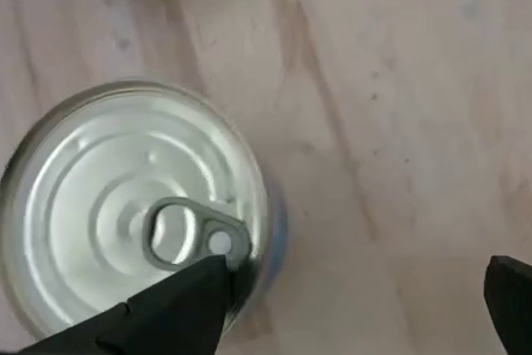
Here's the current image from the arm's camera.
[request] Hey, is the can within 6 inches of your fingertips right now? Yes or no?
[reply] Yes.
